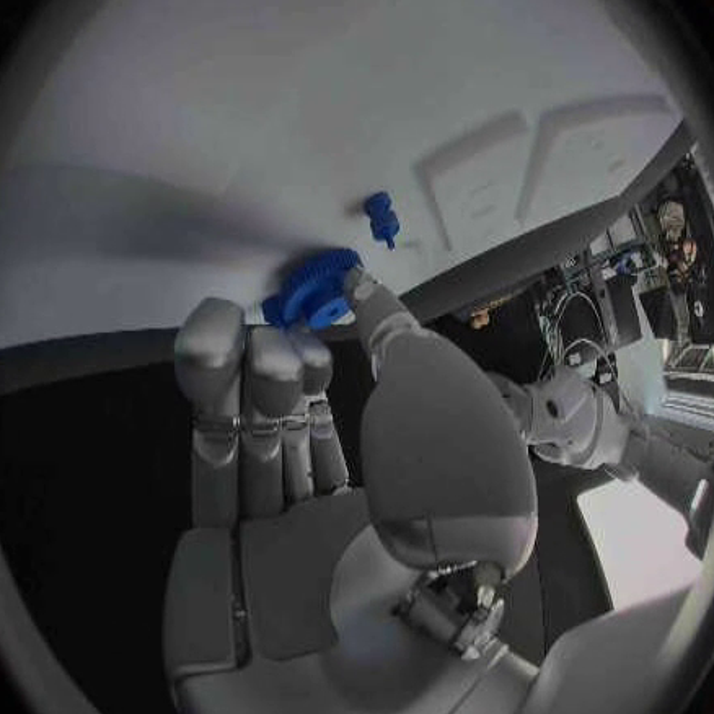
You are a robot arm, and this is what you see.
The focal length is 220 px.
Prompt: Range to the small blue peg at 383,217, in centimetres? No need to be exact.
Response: 9 centimetres

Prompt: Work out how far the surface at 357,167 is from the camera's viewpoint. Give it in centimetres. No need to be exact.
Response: 7 centimetres

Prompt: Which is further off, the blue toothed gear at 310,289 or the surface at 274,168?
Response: the blue toothed gear at 310,289

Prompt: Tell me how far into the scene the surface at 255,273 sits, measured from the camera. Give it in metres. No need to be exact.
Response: 0.11 metres

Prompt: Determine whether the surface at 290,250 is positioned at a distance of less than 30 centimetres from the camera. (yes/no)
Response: yes

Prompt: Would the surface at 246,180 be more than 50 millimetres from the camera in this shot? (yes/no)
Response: yes

